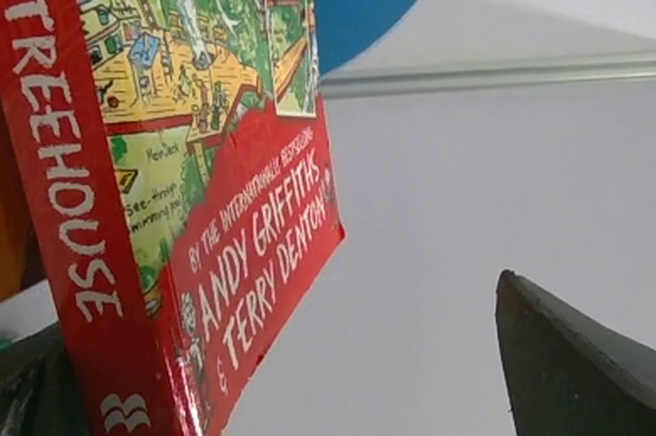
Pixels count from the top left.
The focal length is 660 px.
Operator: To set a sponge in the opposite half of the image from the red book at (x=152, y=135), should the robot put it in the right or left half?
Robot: Right.
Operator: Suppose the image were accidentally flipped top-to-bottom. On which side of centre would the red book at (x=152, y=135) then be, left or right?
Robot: Left.
